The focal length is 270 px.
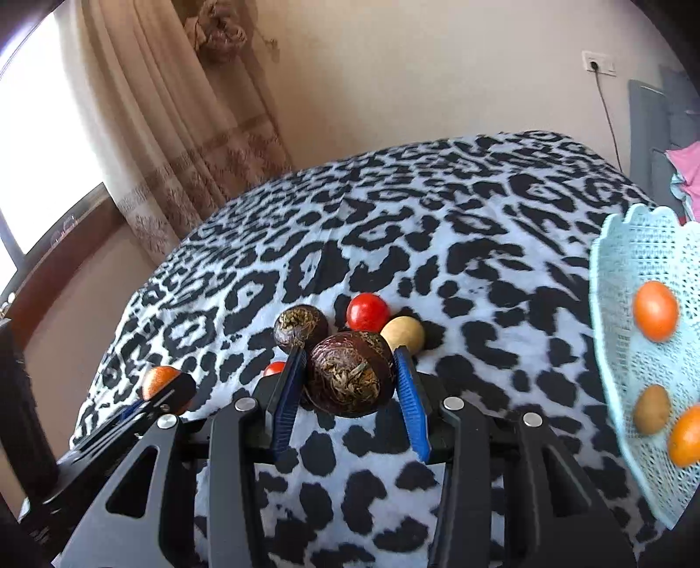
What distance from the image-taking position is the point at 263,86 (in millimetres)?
955

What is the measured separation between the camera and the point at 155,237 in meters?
0.632

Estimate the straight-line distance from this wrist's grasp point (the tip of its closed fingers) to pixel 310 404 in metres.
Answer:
0.057

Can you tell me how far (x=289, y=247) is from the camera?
0.287 meters

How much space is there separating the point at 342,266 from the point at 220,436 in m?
0.193

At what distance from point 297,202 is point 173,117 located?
0.719 m

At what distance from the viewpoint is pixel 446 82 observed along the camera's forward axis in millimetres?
753

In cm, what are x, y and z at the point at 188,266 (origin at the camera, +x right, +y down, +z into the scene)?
(-24.1, -3.1, 35.9)

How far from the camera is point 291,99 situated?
3.252 ft

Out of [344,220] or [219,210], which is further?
[219,210]

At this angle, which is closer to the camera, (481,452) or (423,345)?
(481,452)

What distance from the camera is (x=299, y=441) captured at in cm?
14.5

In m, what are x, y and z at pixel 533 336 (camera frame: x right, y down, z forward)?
(0.116, 0.031, 0.136)

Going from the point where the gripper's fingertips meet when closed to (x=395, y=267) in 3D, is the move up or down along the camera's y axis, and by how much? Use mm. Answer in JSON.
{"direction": "up", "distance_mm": 52}

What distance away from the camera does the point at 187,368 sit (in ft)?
0.716

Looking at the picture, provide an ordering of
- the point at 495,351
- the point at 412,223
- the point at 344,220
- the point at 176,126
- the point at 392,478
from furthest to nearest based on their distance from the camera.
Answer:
the point at 176,126 → the point at 344,220 → the point at 412,223 → the point at 495,351 → the point at 392,478

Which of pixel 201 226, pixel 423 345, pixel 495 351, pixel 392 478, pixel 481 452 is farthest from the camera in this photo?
pixel 201 226

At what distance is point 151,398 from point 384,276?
0.195 meters

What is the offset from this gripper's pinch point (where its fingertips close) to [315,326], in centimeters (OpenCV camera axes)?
(-2.3, -0.9, 5.6)

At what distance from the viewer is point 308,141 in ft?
3.713

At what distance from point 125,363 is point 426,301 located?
365 mm

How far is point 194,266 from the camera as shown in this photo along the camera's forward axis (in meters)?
0.350

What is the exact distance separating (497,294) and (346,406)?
0.429ft

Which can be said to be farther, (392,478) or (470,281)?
(470,281)

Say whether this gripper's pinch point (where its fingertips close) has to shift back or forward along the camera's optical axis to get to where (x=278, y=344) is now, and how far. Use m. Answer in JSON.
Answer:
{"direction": "forward", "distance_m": 0.062}

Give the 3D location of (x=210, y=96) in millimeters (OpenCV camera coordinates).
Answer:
(-502, -702, 712)
